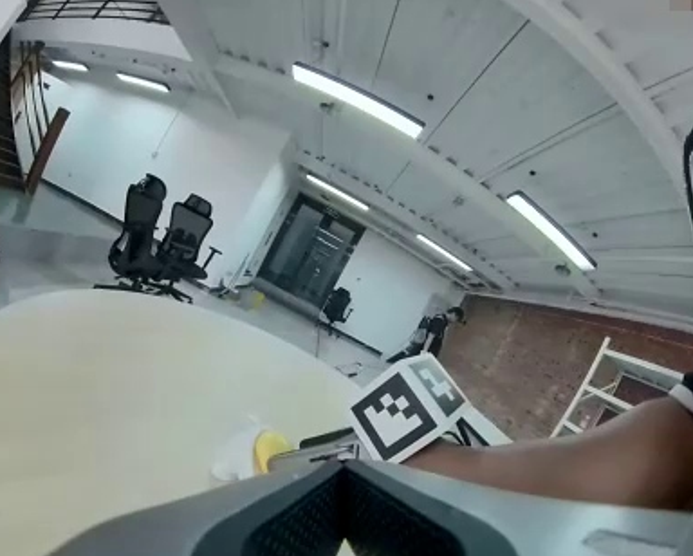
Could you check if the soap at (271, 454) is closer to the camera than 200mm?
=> No.
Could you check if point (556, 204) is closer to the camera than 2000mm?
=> No.
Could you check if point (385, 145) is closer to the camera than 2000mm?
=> No.
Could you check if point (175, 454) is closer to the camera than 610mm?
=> Yes.
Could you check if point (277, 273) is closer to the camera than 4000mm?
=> No.
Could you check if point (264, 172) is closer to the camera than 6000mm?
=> Yes.
